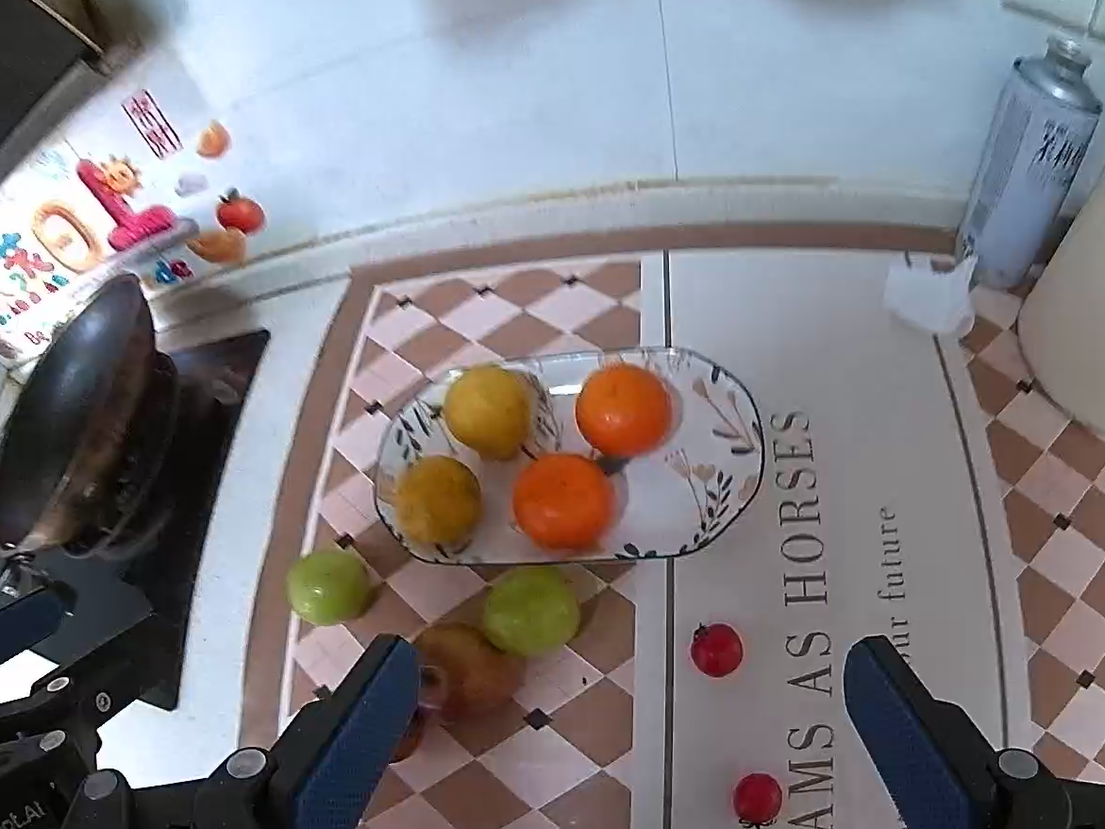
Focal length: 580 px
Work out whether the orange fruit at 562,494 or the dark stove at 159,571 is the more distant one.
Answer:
the dark stove
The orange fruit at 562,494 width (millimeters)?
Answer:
approx. 63 mm
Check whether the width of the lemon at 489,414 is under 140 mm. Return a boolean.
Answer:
true
